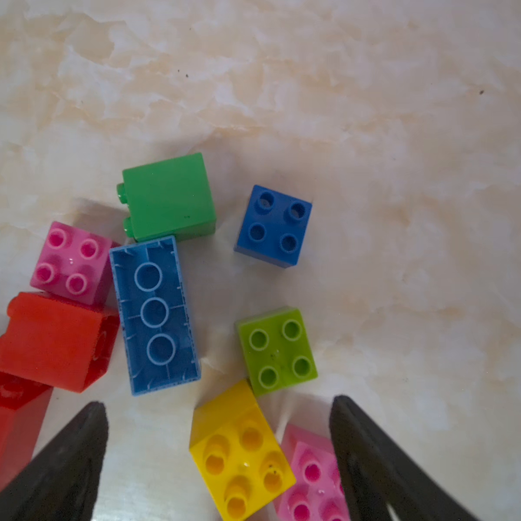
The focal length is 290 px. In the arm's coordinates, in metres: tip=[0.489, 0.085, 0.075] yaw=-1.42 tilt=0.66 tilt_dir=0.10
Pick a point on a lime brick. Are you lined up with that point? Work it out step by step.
Lime brick: pixel (274, 335)
Going straight down, the gripper lands at: (215, 375)
Error right in the image ≈ 0.027 m
Error up in the image ≈ 0.021 m
Image right, in the arm's axes = (cos(yaw), sin(yaw)) = (cos(-1.42), sin(-1.42)) = (0.150, -0.989)
Image up, in the arm's axes = (-sin(yaw), cos(yaw)) = (0.989, 0.150)
Move = error right × image right + error up × image up = 0.027 × (0.150, -0.989) + 0.021 × (0.989, 0.150) = (0.025, -0.024) m
Target = tip + move = (0.489, 0.085) + (0.025, -0.024) = (0.514, 0.061) m
Length of the move = √(0.025² + (-0.024)²) = 0.035 m
Lined up (within 0.02 m)? 0.035 ≥ 0.02, so no
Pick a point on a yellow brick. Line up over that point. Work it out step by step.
Yellow brick: pixel (242, 463)
Going straight down, the gripper lands at: (215, 375)
Error right in the image ≈ 0.010 m
Error up in the image ≈ -0.025 m
Image right, in the arm's axes = (cos(yaw), sin(yaw)) = (cos(-1.42), sin(-1.42)) = (0.150, -0.989)
Image up, in the arm's axes = (-sin(yaw), cos(yaw)) = (0.989, 0.150)
Move = error right × image right + error up × image up = 0.010 × (0.150, -0.989) + (-0.025) × (0.989, 0.150) = (-0.023, -0.014) m
Target = tip + move = (0.489, 0.085) + (-0.023, -0.014) = (0.466, 0.071) m
Length of the move = √((-0.023)² + (-0.014)²) = 0.027 m
Lined up before the move (within 0.02 m)? 0.027 ≥ 0.02, so no
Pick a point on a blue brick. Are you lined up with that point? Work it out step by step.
Blue brick: pixel (164, 364)
Going straight down, the gripper lands at: (215, 375)
Error right in the image ≈ -0.025 m
Error up in the image ≈ 0.009 m
Image right, in the arm's axes = (cos(yaw), sin(yaw)) = (cos(-1.42), sin(-1.42)) = (0.150, -0.989)
Image up, in the arm's axes = (-sin(yaw), cos(yaw)) = (0.989, 0.150)
Move = error right × image right + error up × image up = -0.025 × (0.150, -0.989) + 0.009 × (0.989, 0.150) = (0.005, 0.026) m
Target = tip + move = (0.489, 0.085) + (0.005, 0.026) = (0.494, 0.111) m
Length of the move = √(0.005² + 0.026²) = 0.026 m
Lined up (within 0.02 m)? 0.026 ≥ 0.02, so no
